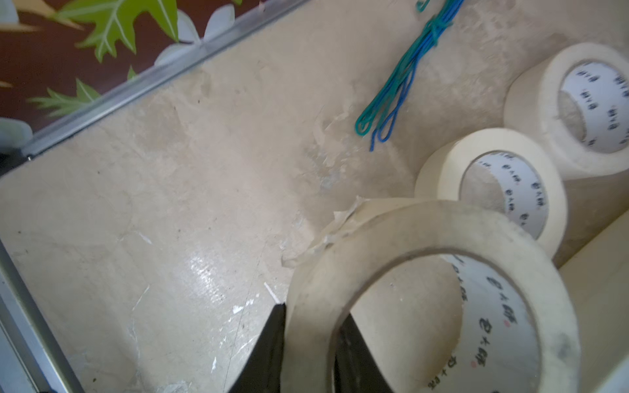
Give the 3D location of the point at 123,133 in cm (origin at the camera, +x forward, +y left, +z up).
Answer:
(19.9, 17.0, 5.0)

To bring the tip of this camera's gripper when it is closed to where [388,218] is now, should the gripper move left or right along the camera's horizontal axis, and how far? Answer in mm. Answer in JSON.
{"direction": "right", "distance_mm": 26}

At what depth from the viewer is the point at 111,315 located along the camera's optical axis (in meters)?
0.184

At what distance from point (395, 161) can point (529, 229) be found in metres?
0.124

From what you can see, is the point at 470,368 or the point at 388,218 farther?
the point at 470,368

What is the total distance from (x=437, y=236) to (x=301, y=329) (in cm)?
5.5

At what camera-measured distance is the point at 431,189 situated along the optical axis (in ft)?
0.604

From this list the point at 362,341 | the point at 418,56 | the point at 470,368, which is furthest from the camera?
the point at 418,56

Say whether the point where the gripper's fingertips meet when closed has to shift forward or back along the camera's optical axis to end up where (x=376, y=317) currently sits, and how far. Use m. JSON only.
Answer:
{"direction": "forward", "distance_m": 0.100}

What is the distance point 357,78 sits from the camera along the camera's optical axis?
0.722 ft

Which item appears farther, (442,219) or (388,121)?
(388,121)

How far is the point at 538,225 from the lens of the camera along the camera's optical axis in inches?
7.28

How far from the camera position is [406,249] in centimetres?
7.6

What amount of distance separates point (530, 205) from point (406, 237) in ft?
0.661

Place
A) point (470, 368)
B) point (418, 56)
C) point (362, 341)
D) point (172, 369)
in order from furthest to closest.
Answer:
point (418, 56) > point (172, 369) > point (470, 368) > point (362, 341)

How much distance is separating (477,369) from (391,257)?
78 millimetres

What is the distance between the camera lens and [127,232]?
191 mm

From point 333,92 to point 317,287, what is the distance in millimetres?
189

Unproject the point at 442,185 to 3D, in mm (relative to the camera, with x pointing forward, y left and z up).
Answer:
(177, -105, 6)

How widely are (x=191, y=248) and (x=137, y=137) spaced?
0.350 ft

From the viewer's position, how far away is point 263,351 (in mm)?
69

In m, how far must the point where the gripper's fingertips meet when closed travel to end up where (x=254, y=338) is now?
0.127

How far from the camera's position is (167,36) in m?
0.227

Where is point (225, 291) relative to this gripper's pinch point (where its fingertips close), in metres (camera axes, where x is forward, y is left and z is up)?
(0.097, 0.076, -0.030)

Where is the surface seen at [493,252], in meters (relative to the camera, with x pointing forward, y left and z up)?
(0.078, -0.064, -0.020)

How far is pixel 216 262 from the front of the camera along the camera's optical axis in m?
0.194

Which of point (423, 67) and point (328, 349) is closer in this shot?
point (328, 349)
